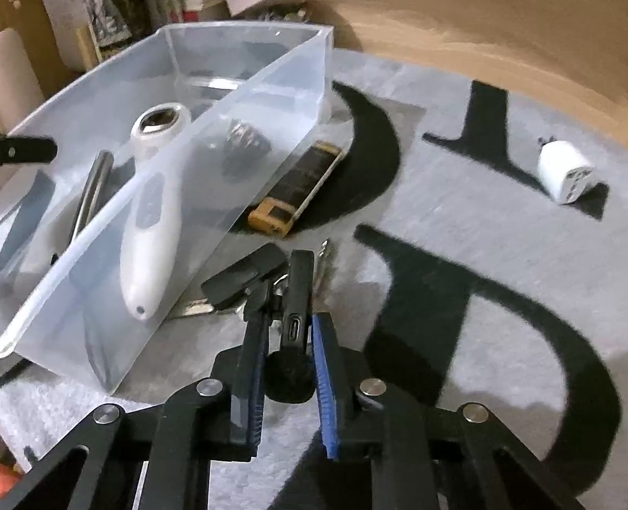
Prompt: What is the true 3D distance from the spot at (249, 472) to the spot at (465, 322)? I need it in centimeters.
Response: 11.8 cm.

Prompt: is the spot at (145, 246) further away than 6.1 cm from cam
(Y/N)
Response: Y.

Prompt: Is the spot at (346, 355) nearer the camera than the spot at (497, 377) is? (Y/N)
Response: Y.

Prompt: Judge whether the spot at (465, 322) lies more than 8.6 cm away from the camera. (Y/N)
Response: Y.

